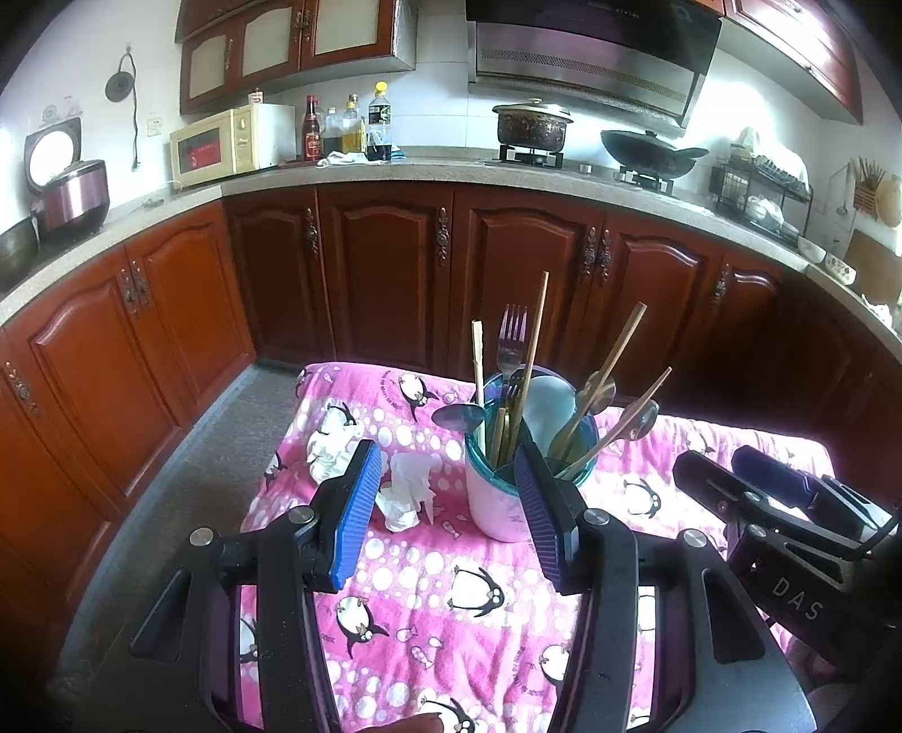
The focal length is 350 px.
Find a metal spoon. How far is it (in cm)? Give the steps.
Pixel: (458, 418)
Endpoints: (431, 418), (484, 418)
Size in pixels = 484 - 431 = 53 px
Physical size ≈ 3.8 cm
Depth = focal length · physical size / size in pixels = 350 · 3.8 / 53 = 25.1 cm
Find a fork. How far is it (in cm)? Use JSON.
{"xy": [511, 339], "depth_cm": 31.3}
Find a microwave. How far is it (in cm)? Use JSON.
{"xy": [226, 141], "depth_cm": 91.6}
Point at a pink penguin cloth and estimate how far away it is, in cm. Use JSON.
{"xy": [429, 592], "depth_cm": 27.3}
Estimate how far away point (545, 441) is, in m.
0.324
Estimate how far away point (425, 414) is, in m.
0.416
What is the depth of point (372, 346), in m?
1.168
